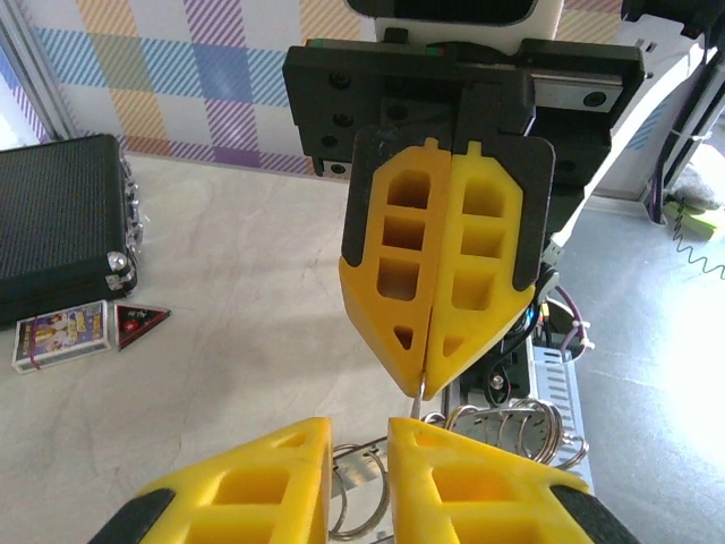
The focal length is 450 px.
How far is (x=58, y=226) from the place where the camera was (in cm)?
51.1

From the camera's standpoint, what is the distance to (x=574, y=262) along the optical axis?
0.597m

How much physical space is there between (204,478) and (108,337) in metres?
0.477

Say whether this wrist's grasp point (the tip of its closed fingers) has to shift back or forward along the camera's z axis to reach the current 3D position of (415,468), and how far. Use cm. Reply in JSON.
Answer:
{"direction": "back", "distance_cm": 2.3}

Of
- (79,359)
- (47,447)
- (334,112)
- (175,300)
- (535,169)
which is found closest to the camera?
(535,169)

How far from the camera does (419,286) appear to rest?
0.365ft

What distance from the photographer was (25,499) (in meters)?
0.371

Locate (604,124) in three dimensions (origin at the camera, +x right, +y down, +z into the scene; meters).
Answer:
(0.078, -0.047, 0.138)

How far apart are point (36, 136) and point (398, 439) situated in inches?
37.91

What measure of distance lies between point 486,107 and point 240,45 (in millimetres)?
666

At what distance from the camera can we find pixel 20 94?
749 millimetres

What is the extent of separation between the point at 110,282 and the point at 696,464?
2.022 feet

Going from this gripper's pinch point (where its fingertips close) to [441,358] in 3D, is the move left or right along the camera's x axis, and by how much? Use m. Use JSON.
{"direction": "right", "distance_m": 0.020}

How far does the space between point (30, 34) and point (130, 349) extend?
591 millimetres

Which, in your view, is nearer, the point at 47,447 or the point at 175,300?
the point at 47,447

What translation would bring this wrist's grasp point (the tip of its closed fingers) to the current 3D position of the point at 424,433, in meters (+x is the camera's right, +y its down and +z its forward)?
(0.012, -0.006, -0.011)

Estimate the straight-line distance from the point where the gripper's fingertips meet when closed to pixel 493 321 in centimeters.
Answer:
4.4

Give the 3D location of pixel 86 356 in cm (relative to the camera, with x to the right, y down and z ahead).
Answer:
(-28.6, 8.8, 46.9)

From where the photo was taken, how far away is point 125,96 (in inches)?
30.39

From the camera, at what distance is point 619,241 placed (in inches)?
24.71

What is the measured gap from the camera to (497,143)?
11.6 centimetres

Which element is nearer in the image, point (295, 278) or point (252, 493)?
point (252, 493)

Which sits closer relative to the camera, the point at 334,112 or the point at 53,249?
the point at 334,112

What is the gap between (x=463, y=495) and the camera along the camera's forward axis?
0.242 feet

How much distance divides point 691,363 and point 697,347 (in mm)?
28

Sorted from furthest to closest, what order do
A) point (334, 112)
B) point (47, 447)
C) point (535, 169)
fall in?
point (47, 447), point (334, 112), point (535, 169)

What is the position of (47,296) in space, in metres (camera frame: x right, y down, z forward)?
(-0.330, 0.024, 0.471)
